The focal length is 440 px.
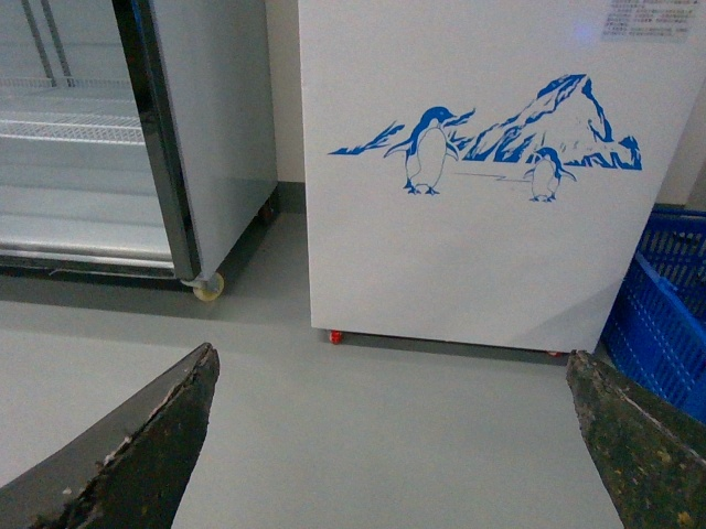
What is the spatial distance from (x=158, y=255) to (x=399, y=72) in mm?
616

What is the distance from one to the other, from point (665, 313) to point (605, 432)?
0.72 m

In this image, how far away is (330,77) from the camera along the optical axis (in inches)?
23.44

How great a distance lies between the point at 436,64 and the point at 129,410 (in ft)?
1.95

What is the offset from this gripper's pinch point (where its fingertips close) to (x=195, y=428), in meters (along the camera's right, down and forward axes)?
(-0.041, 0.011, -0.013)

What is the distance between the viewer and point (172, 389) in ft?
0.27

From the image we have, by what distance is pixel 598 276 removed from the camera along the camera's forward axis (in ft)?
2.29

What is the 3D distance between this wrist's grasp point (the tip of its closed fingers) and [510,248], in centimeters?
63.5

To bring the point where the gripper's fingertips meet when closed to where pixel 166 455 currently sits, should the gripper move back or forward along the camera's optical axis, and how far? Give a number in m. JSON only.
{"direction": "back", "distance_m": 0.024}

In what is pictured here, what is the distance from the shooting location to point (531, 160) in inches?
24.05

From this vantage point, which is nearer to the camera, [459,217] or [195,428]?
[195,428]

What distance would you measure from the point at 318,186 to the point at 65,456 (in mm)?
636

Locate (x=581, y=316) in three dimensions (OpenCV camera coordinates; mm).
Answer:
(389, 78, 742)

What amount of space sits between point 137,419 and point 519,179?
0.64 meters

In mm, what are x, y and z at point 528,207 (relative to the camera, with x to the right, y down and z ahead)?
(262, -94, 652)

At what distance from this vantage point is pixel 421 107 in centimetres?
59.8

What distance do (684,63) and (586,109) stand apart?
0.370ft

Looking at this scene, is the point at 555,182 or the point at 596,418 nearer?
the point at 596,418

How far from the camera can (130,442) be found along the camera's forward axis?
6.8cm

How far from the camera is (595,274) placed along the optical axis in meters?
0.70

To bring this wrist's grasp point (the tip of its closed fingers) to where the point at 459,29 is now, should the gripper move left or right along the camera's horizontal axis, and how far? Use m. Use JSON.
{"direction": "right", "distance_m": 0.125}

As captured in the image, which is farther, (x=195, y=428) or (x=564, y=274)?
(x=564, y=274)

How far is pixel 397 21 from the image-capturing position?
0.55 m

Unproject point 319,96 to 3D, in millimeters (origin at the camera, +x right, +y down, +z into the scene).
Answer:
(-46, -241, 608)

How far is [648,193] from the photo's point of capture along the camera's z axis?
0.61 metres
